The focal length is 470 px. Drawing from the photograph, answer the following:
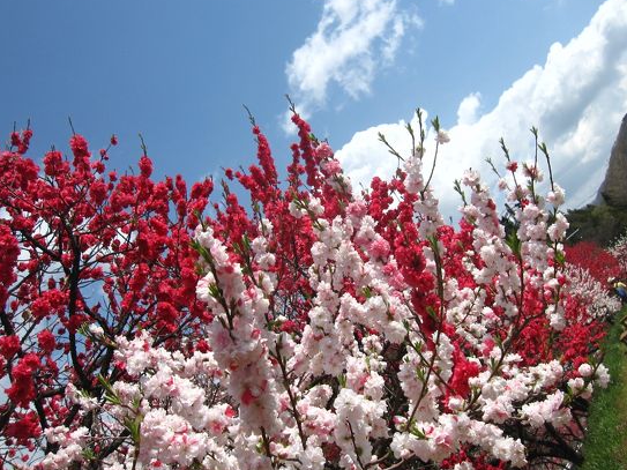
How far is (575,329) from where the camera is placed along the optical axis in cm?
1092

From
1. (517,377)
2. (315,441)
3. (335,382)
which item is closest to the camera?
(315,441)

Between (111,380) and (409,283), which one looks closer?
(409,283)

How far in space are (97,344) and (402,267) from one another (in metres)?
4.42

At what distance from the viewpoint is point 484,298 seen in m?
6.82

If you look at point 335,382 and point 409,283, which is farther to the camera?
point 335,382

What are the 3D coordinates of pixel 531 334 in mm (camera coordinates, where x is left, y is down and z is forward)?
(-3704, 1684, 7925)

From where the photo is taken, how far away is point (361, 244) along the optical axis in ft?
16.7

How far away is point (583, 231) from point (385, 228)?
41.0 metres

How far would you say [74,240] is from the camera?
6.32m

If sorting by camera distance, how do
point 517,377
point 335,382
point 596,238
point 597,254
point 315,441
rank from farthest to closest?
point 596,238, point 597,254, point 335,382, point 517,377, point 315,441

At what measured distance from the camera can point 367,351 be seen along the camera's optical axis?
406 centimetres

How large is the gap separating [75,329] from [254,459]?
395cm

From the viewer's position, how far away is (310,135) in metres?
5.73

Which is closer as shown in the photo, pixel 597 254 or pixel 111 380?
pixel 111 380

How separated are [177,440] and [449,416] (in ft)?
5.60

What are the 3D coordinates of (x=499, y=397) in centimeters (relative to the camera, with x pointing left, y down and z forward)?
(-138, 121, 349)

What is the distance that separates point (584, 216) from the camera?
1688 inches

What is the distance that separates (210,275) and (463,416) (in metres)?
1.75

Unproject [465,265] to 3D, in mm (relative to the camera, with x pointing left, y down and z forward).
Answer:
(-2715, 534, 8309)

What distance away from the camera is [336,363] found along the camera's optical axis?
3.45 metres

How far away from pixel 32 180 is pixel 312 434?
247 inches

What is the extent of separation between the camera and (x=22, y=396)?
397 centimetres
